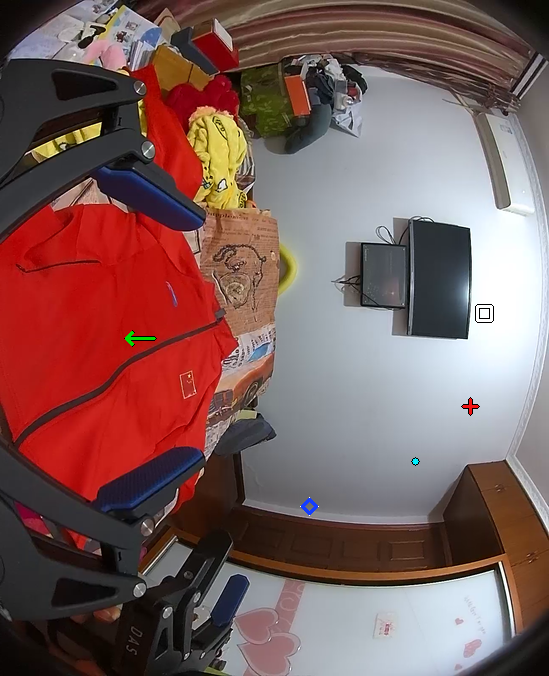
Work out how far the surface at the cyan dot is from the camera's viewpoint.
5.5 feet
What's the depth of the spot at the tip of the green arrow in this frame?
1.2 feet
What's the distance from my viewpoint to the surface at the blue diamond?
6.7 feet
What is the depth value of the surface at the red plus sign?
4.8 feet
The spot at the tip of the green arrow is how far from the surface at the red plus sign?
6.7 feet
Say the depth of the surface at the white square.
4.3 feet
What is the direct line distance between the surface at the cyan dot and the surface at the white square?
4.0 feet
